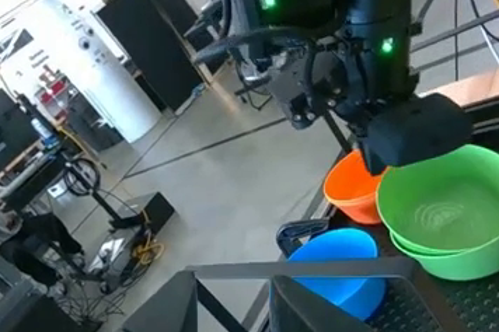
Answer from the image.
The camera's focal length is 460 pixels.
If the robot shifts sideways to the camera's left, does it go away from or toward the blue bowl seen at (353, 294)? away from
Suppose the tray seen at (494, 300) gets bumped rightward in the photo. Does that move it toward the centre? no
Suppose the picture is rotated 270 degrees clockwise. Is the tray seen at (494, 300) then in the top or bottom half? top
